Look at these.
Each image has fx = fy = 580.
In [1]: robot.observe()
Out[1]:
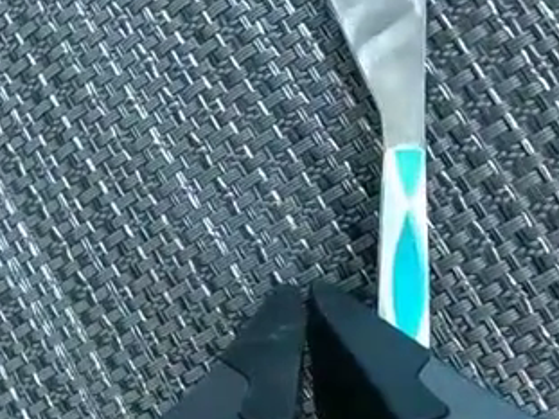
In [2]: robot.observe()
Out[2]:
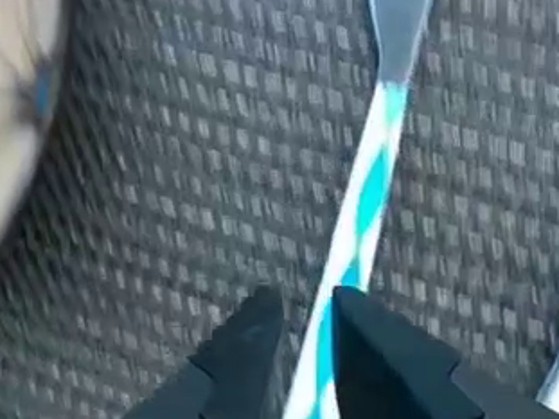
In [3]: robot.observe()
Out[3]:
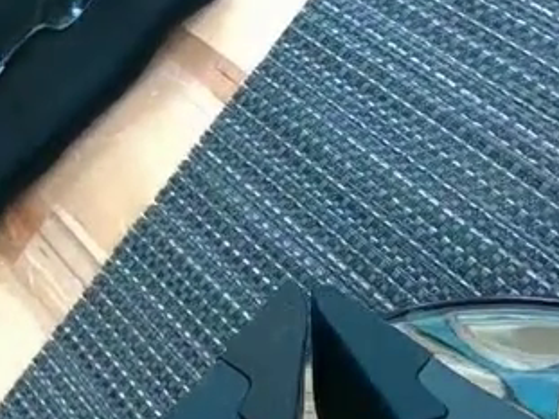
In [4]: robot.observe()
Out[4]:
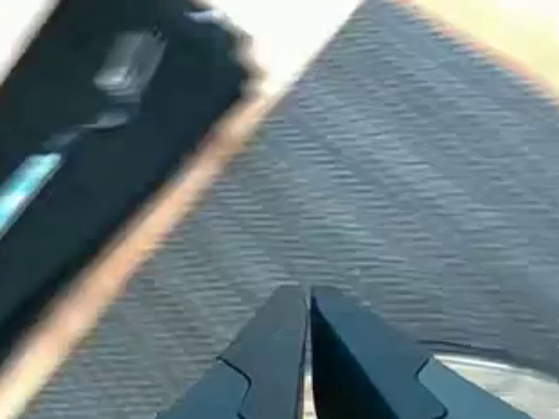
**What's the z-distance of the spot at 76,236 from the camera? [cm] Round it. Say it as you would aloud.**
twenty-eight centimetres

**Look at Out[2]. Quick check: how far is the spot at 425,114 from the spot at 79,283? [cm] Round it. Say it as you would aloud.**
ten centimetres

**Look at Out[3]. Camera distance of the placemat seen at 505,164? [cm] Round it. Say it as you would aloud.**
nineteen centimetres

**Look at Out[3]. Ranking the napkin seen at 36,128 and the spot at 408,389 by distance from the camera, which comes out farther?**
the napkin seen at 36,128

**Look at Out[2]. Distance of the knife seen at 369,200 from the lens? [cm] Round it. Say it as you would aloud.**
fourteen centimetres

